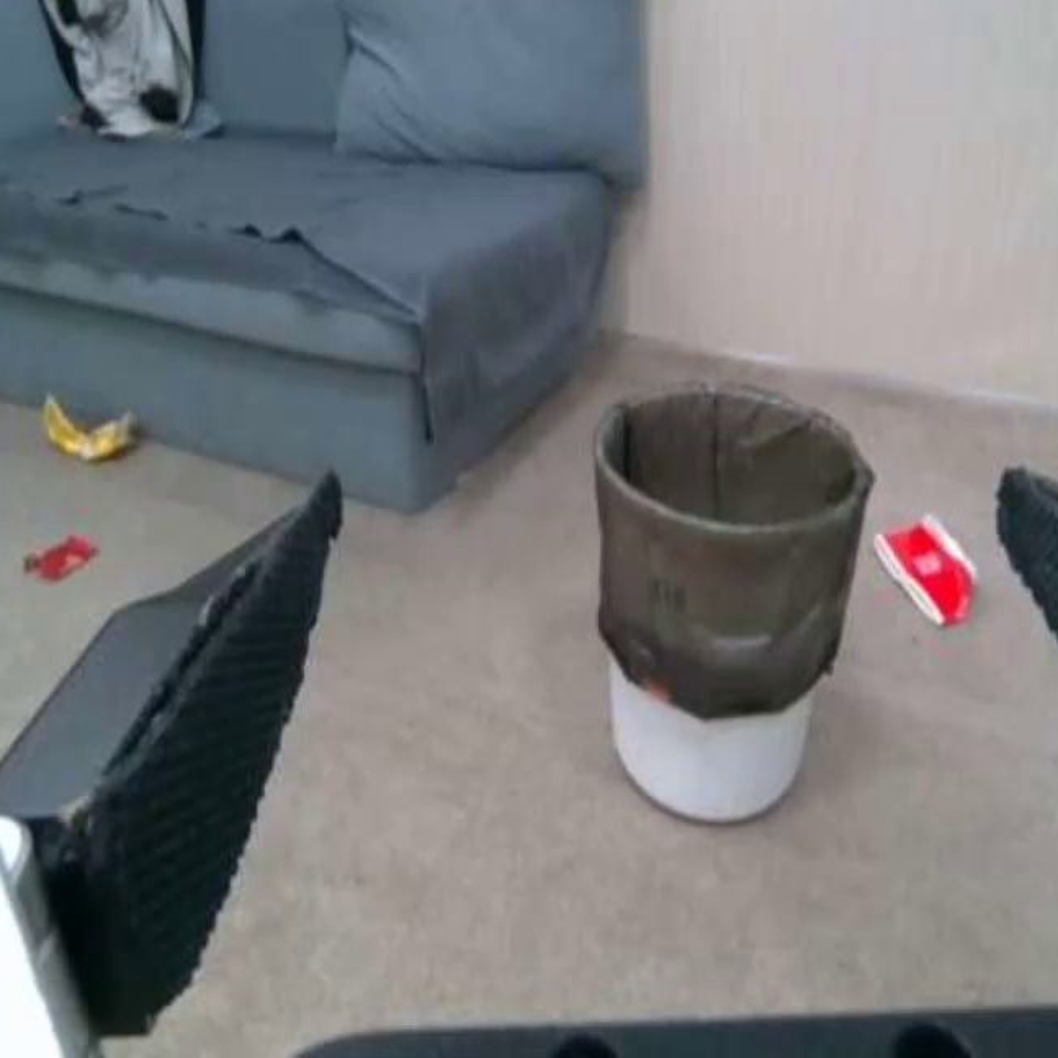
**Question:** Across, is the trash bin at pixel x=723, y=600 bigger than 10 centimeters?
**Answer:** Yes

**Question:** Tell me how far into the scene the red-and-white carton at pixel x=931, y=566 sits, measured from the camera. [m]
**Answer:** The red-and-white carton at pixel x=931, y=566 sits about 1.127 meters away.

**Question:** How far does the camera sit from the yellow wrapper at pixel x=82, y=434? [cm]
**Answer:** Estimated at 135.5 centimeters.

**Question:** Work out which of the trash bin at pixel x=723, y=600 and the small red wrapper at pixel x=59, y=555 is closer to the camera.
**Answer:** The trash bin.

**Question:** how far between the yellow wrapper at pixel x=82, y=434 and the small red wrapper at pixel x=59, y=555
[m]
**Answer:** Somewhere around 0.326 meters.

